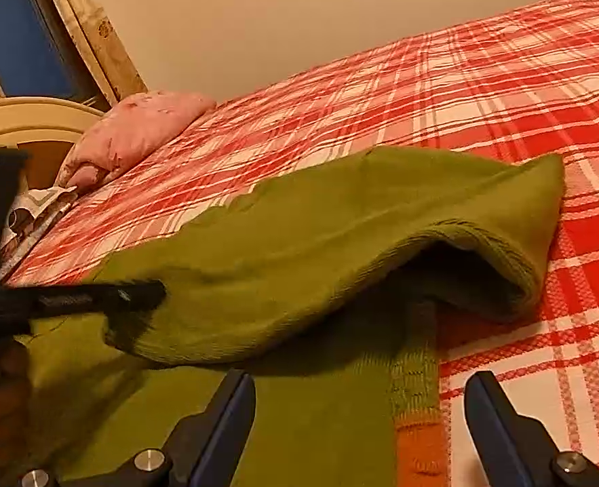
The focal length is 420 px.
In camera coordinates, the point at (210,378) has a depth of 8.4 inches.
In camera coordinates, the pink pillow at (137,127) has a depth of 48.0 inches.
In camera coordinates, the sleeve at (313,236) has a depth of 11.1 inches.
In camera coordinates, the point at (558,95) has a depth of 13.2 inches.
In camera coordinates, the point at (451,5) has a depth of 65.3 inches.
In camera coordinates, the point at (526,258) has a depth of 5.9 inches.
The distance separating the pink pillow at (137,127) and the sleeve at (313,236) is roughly 44.7 inches.
